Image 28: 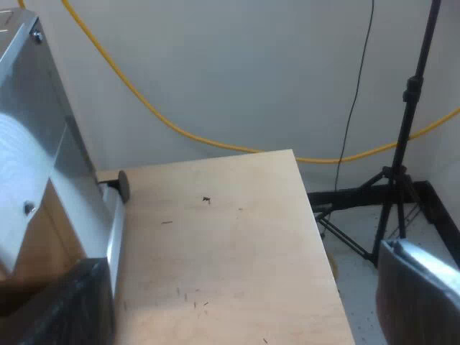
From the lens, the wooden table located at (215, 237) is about 0.64 metres away.
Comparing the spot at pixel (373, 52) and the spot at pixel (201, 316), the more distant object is the spot at pixel (373, 52).
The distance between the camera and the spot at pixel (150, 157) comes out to 1.31 metres.
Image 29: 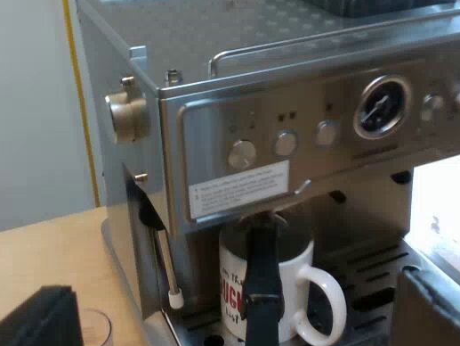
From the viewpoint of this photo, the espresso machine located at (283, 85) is 0.32 metres away.
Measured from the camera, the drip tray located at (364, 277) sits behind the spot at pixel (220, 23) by 0.16 metres.
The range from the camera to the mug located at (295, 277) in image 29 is 0.44 metres.
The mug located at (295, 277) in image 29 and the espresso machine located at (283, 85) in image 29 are 0.18 metres apart.
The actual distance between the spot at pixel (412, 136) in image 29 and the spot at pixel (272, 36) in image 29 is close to 0.12 metres.
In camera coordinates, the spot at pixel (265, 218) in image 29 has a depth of 0.40 metres.
